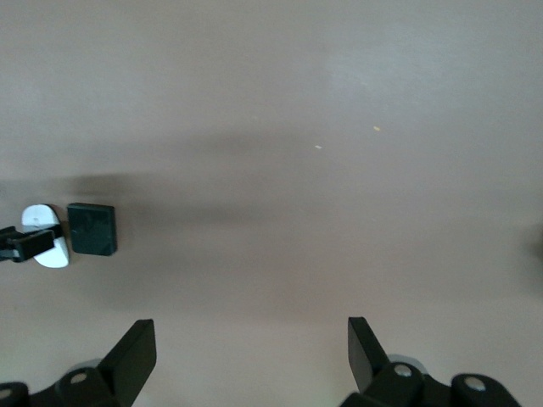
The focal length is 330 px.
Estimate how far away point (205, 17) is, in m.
0.431
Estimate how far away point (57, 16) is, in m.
0.450
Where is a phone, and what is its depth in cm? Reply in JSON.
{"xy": [92, 228], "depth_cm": 52.5}
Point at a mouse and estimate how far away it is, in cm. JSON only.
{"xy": [56, 255], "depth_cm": 55.0}
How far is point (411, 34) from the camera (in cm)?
41.1
